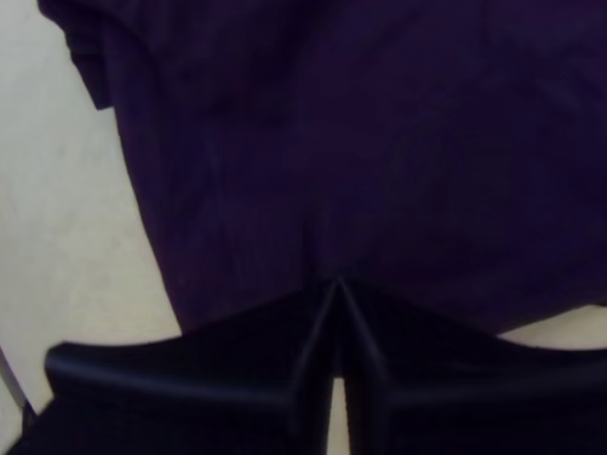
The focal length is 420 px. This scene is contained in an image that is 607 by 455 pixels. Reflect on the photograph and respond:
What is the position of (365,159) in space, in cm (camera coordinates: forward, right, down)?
(12.3, 1.8, -2.0)

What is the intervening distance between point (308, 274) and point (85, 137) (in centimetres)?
11.2

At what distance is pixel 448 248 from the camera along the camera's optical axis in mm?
120

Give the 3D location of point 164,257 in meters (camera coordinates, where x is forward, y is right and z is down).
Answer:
(0.138, -0.048, 0.011)

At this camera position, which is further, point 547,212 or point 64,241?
point 64,241

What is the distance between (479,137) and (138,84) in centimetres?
10.9

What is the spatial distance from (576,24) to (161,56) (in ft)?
0.444

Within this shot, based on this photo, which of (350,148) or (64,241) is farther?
(64,241)

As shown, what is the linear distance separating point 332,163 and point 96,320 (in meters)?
0.123

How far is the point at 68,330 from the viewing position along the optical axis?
16.9 cm

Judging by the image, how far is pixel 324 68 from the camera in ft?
0.402

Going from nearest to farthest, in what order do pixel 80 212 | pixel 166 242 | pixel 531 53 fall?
pixel 531 53 < pixel 166 242 < pixel 80 212

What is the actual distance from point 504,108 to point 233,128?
8.6 cm

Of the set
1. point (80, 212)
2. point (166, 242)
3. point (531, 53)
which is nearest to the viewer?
point (531, 53)

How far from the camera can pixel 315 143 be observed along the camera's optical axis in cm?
12.7

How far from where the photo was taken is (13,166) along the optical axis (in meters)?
0.171

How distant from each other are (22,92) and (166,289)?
13.1cm

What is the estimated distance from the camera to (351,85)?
122mm

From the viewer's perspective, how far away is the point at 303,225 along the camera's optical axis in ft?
0.423

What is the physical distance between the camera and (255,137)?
0.130 m

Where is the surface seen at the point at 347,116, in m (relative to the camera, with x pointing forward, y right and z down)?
(0.123, 0.013, -0.034)

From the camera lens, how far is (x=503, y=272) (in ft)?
0.381

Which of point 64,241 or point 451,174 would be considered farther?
point 64,241
